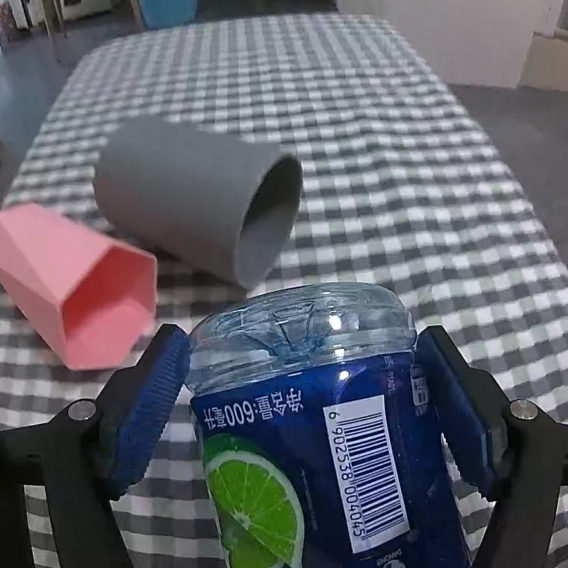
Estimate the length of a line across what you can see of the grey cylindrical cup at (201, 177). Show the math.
Actual size ≈ 6.4 cm
Opposite edges: (169, 252), (220, 133)
Apparent size = √((220 − 169)² + (252 − 133)²) = 129 px
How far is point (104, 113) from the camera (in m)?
0.326
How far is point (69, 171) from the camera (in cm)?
27.5
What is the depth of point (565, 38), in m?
1.194
